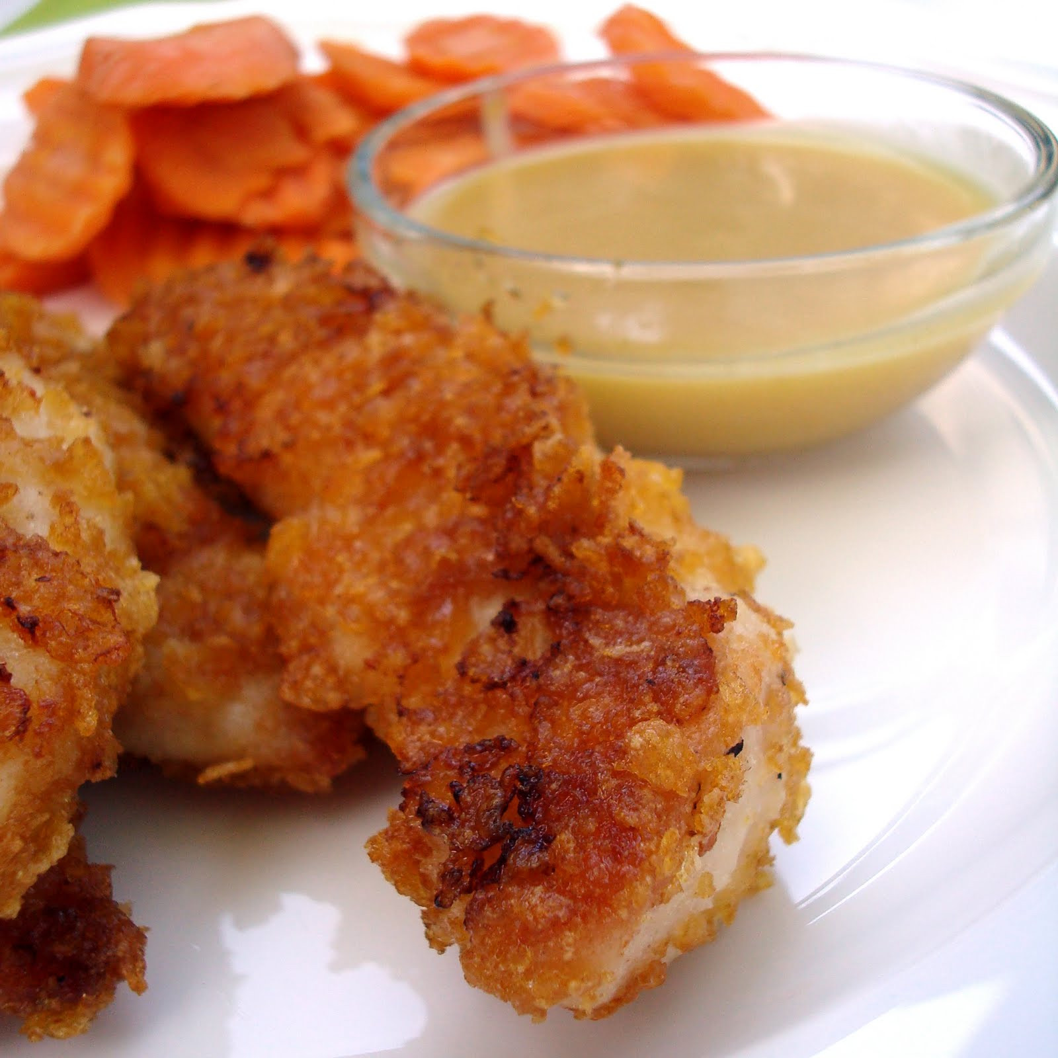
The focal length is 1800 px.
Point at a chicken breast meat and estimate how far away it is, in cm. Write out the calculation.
Location: (495, 621)
Edges: (246, 256), (712, 934)
Span in pixels = sqrt((712 - 246)**2 + (934 - 256)**2) = 823 px
Physical span ~ 7.8 cm
Depth = focal length * physical span / span in pixels = 1800 * 7.8 / 823 = 17.1 cm
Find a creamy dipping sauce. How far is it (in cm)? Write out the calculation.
Location: (719, 313)
Edges: (380, 255), (1004, 303)
Span in pixels = sqrt((1004 - 380)**2 + (303 - 255)**2) = 626 px
Physical span ~ 7.7 cm
Depth = focal length * physical span / span in pixels = 1800 * 7.7 / 626 = 22.1 cm
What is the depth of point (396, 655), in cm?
17.1
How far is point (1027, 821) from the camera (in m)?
0.17
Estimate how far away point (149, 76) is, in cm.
25.4
